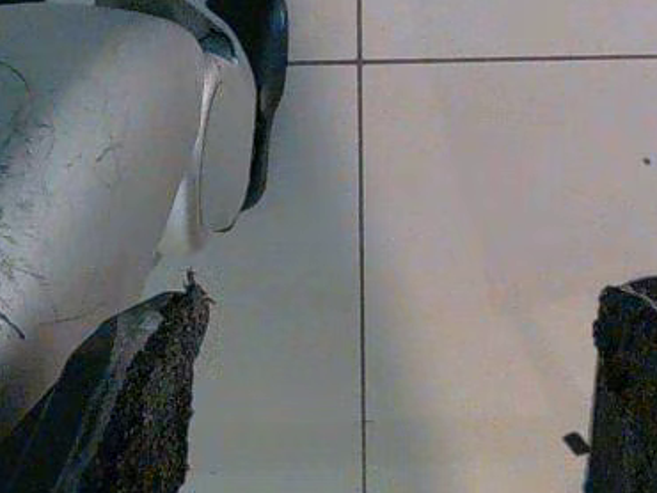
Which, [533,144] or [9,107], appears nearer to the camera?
[9,107]

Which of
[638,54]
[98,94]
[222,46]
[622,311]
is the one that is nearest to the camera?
[622,311]

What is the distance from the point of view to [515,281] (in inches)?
26.79

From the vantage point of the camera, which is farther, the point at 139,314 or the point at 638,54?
the point at 638,54

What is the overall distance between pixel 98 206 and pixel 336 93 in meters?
0.513

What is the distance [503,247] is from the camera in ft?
2.195

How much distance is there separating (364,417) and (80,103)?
2.074 feet

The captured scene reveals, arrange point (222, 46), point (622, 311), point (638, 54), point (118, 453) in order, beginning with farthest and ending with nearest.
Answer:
point (638, 54)
point (222, 46)
point (622, 311)
point (118, 453)

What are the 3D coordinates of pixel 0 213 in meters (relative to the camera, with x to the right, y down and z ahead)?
(-0.048, -0.005, 0.105)

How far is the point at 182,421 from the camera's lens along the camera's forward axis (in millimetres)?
94

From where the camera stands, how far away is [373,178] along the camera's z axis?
2.117 ft

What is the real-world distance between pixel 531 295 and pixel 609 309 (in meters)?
0.597

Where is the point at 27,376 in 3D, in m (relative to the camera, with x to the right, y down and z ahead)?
(-0.041, 0.018, 0.099)

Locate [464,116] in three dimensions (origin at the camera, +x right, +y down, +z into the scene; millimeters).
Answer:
(120, -115, 630)

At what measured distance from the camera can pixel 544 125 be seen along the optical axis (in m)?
0.635

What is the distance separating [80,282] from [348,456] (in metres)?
0.678

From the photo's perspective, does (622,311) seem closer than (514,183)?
Yes

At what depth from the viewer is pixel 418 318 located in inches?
27.14

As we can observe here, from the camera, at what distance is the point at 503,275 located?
67.8 cm

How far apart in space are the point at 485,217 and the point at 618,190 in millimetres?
124

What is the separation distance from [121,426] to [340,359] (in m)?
0.647

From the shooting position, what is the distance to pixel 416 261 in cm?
66.9

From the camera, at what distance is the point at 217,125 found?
0.311m
